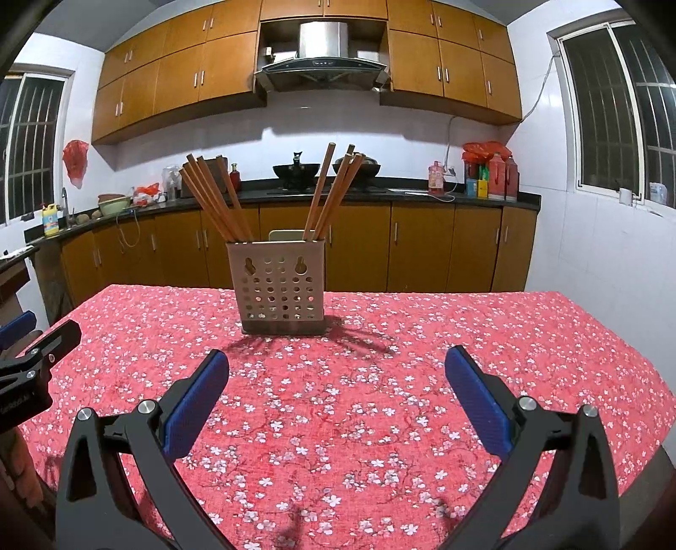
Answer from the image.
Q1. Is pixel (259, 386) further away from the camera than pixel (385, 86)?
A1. no

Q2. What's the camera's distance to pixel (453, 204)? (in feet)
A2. 4.7 ft

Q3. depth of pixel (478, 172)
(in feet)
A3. 5.8 ft

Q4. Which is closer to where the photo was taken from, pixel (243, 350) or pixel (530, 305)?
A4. pixel (243, 350)

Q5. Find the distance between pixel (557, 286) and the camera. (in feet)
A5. 4.3 ft

